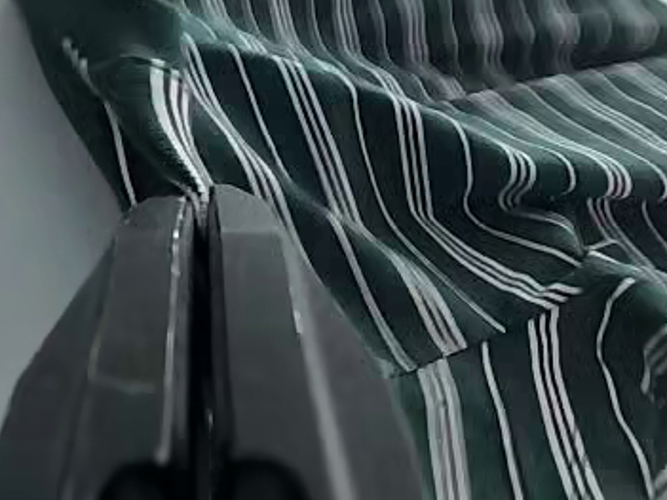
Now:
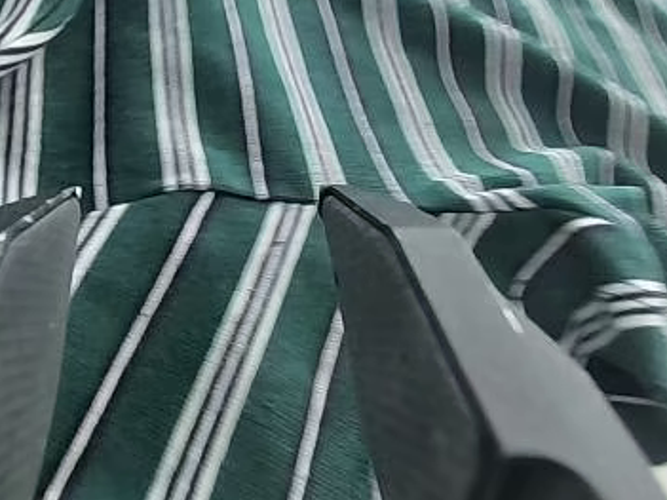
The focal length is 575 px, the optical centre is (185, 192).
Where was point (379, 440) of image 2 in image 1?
on the gripper
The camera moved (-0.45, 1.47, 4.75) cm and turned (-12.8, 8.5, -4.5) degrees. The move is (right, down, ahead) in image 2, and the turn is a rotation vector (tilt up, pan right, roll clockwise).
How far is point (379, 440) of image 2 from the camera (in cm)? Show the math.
Match in image 1: it moves with the camera, so can't triangulate
Depth ≈ 7.3 cm
